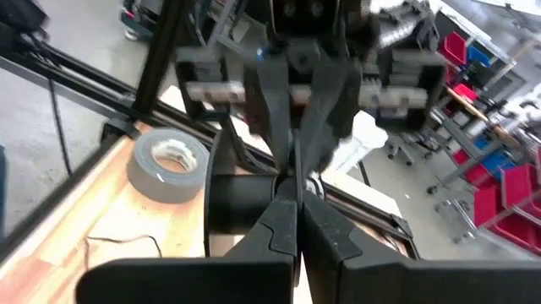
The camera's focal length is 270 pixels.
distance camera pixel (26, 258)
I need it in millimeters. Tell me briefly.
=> About 308 mm from the camera.
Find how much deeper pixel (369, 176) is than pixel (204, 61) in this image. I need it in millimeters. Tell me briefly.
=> About 2612 mm.
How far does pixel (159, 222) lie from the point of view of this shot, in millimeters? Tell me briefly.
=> Approximately 421 mm.
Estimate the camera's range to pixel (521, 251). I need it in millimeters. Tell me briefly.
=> Roughly 2735 mm.
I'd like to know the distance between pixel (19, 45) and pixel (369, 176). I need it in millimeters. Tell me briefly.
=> Around 2770 mm, point to point.
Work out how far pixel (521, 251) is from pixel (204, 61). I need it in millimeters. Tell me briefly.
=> Close to 3763 mm.
